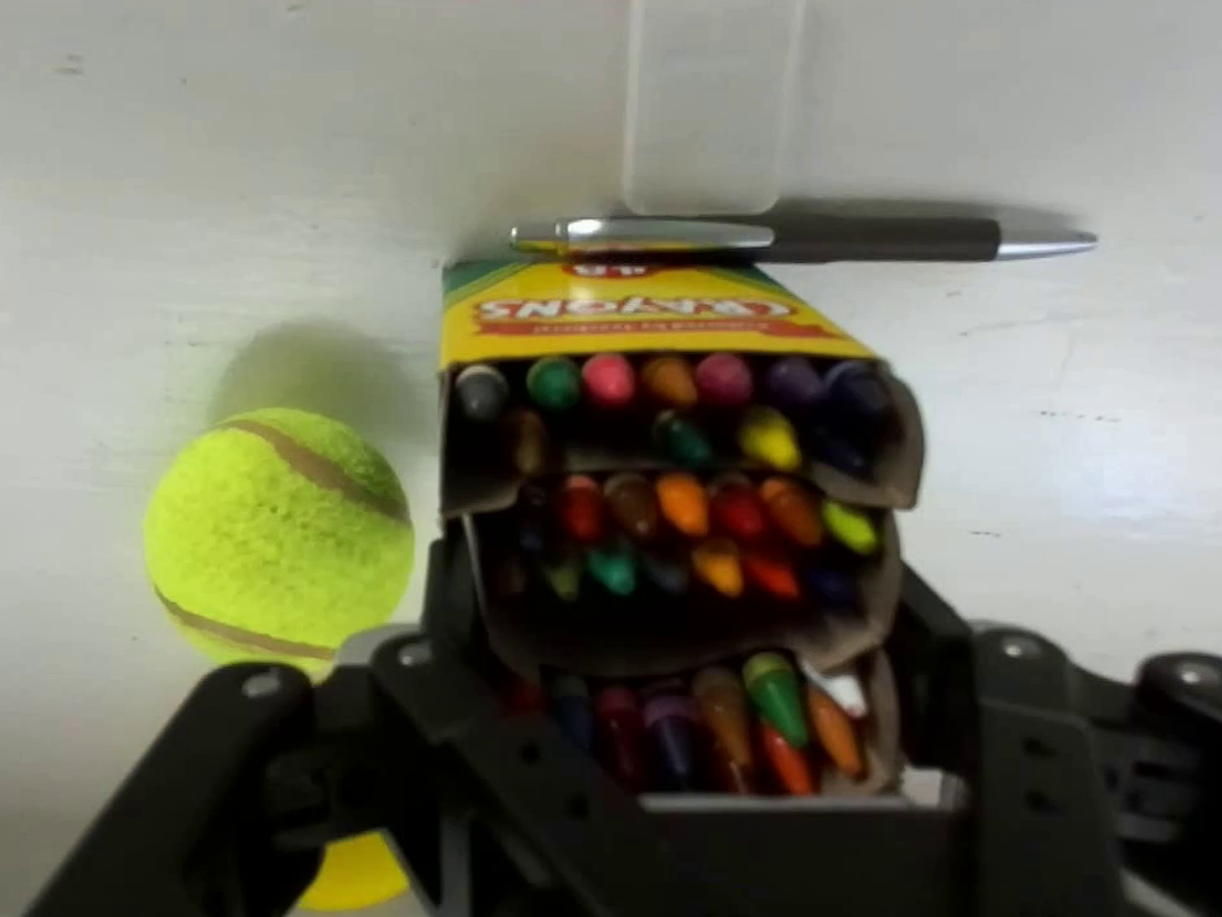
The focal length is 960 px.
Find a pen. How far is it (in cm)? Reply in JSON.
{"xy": [881, 240], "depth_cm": 21.7}
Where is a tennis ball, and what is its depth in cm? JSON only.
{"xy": [280, 541], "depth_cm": 20.1}
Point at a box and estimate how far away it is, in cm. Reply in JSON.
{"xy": [646, 305], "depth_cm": 18.2}
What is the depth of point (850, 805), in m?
0.097
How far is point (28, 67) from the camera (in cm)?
20.5
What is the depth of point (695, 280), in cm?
19.9
